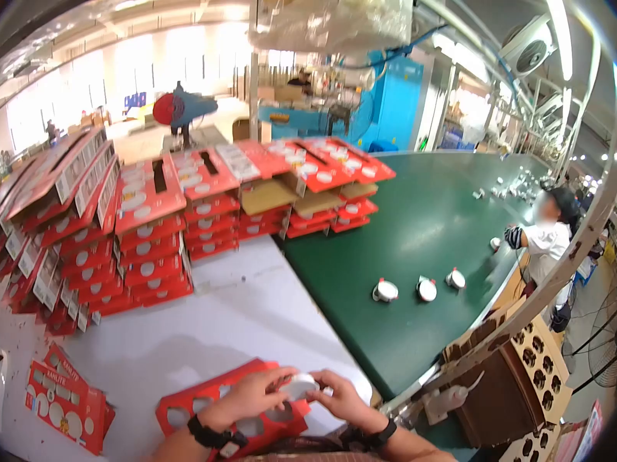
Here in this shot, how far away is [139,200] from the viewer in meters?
0.47

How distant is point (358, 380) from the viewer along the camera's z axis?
1.732 feet

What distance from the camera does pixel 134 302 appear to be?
1.831ft

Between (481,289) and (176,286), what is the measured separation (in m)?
1.18

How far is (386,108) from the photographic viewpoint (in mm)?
3137

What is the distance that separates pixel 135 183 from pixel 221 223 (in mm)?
318

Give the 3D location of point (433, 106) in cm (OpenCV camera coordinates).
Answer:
(238.6, -235.0, 357.7)

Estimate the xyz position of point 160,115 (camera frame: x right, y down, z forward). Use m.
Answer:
(-0.942, -0.765, 1.185)

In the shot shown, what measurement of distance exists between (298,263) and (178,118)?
49.28 inches

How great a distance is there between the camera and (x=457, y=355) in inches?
19.92

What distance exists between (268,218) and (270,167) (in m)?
0.22

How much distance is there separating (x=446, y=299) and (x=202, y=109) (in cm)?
170.7

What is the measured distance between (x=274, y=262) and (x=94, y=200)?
0.62 meters

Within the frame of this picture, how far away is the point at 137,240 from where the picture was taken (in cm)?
49.0

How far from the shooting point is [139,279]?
54.8 centimetres

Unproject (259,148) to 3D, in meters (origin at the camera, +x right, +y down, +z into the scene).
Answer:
(-0.191, -0.326, 0.882)

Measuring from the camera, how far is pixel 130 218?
418 mm

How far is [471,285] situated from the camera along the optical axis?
2.670 feet
